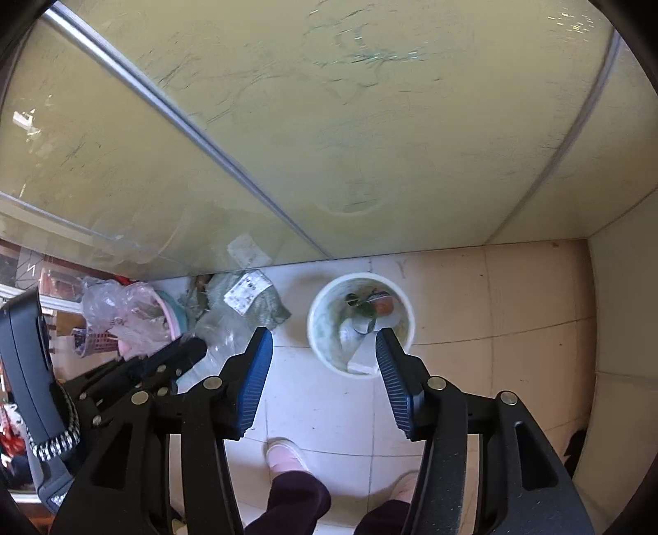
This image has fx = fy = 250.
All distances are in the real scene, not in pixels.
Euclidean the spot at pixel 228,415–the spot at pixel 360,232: 13.4 inches.
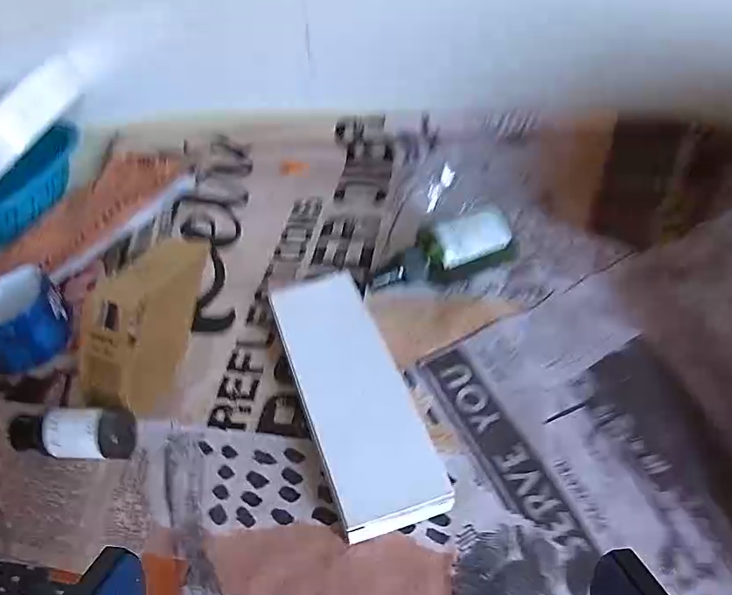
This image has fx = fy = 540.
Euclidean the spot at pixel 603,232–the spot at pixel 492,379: 6.5 inches.
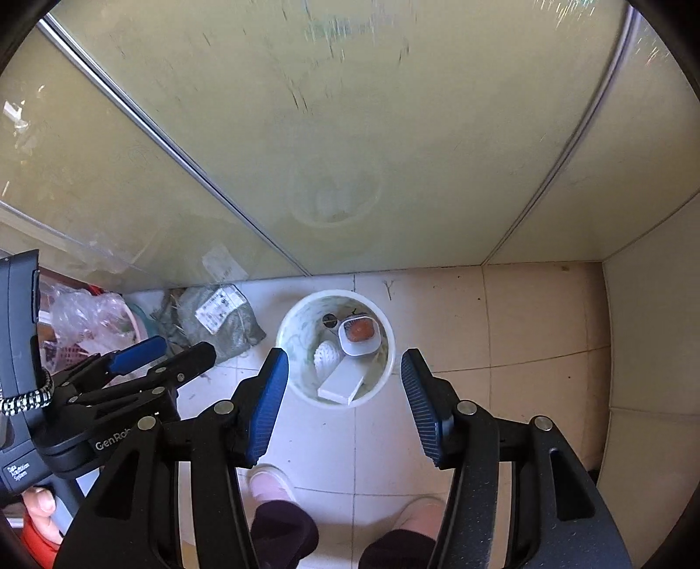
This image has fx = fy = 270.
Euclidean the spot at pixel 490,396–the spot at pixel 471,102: 19.9 inches.
